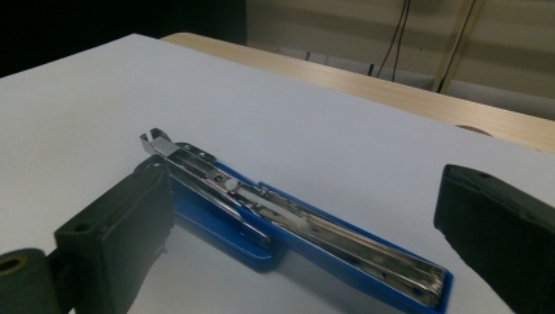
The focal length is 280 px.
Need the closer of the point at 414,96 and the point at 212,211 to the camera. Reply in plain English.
That's the point at 212,211.
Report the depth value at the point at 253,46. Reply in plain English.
The camera is 1.644 meters from the point at 253,46.
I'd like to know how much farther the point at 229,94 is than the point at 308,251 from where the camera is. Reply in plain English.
0.180 meters behind.
